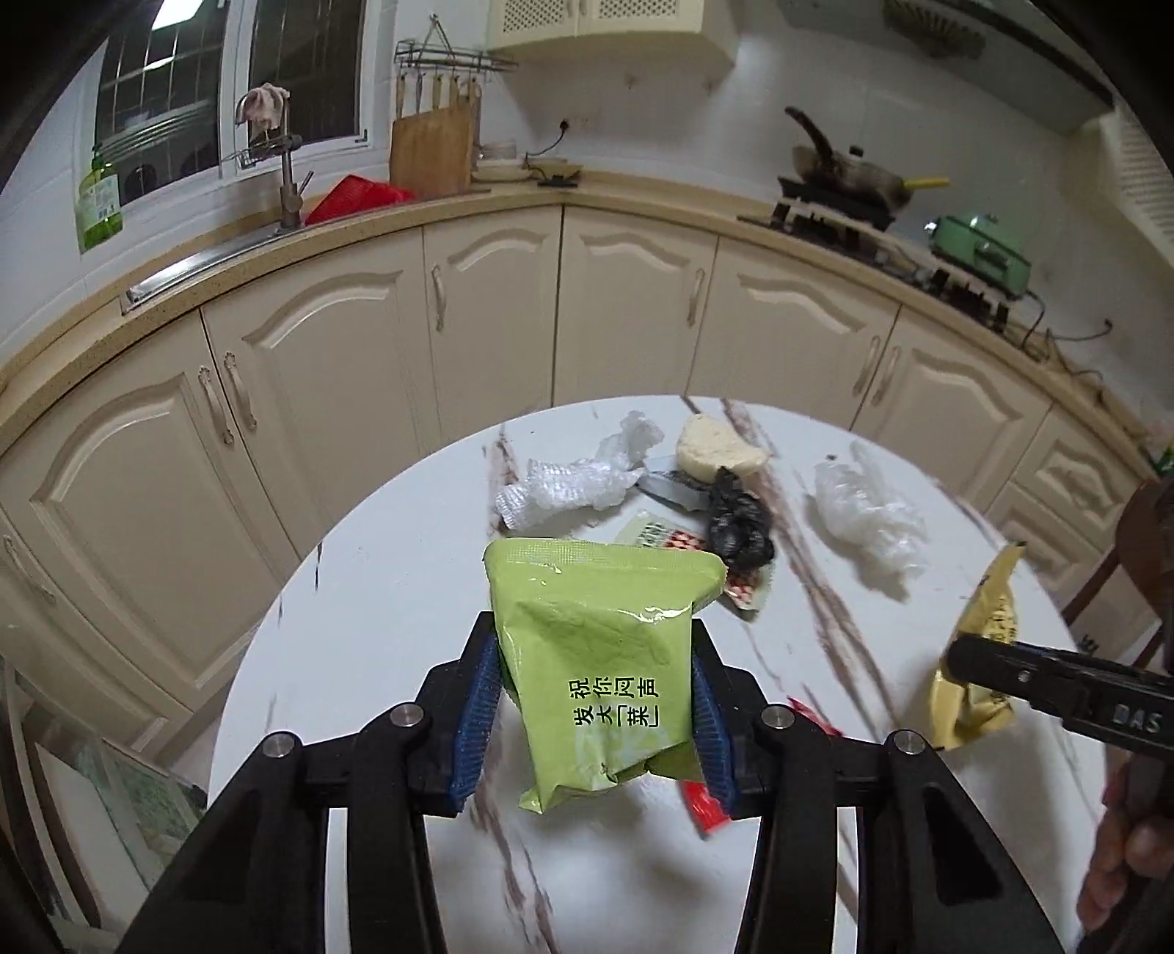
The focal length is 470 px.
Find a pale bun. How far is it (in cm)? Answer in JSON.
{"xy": [720, 452], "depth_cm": 26.2}
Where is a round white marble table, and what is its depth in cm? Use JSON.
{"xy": [366, 587], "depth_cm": 21.7}
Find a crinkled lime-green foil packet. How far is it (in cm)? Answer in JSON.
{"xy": [599, 646], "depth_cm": 11.2}
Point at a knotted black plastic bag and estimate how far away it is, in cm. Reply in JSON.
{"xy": [737, 517], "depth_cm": 23.4}
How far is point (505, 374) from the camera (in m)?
1.095
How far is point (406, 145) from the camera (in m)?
0.809
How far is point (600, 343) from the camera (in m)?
1.134
